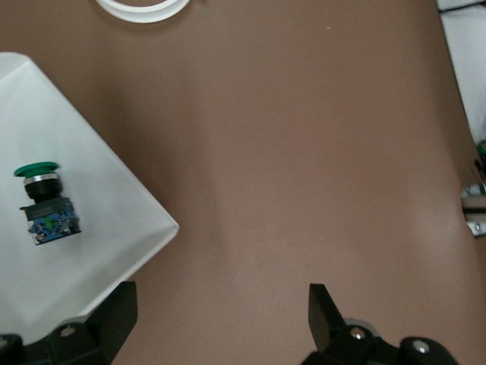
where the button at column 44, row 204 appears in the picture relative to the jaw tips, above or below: above
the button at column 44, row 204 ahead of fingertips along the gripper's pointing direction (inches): 5.3
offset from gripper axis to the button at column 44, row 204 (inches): 7.5 left and 0.9 up
